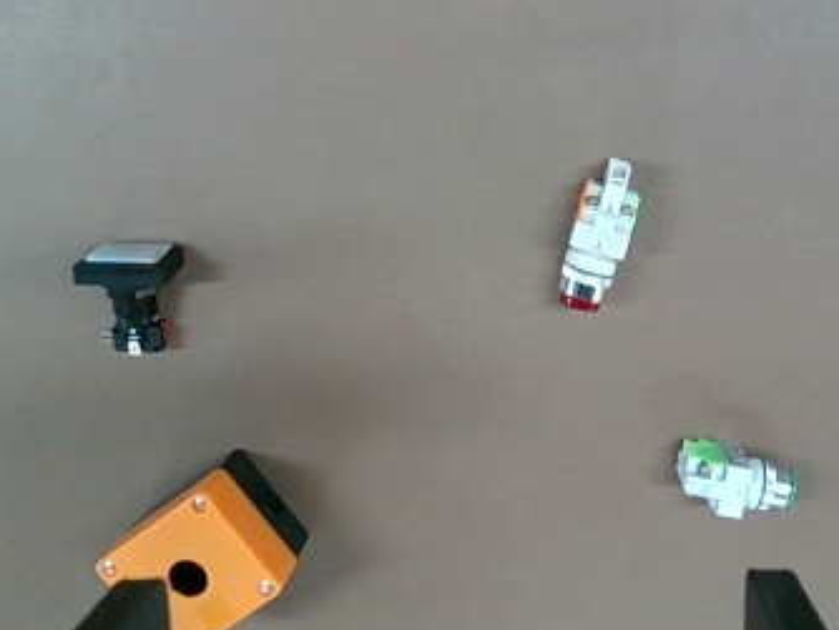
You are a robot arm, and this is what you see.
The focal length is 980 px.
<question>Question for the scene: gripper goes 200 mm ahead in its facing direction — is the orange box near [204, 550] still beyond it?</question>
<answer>yes</answer>
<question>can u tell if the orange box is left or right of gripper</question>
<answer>left</answer>
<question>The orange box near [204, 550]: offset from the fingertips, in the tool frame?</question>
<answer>162 mm to the left, 141 mm down, 345 mm forward</answer>
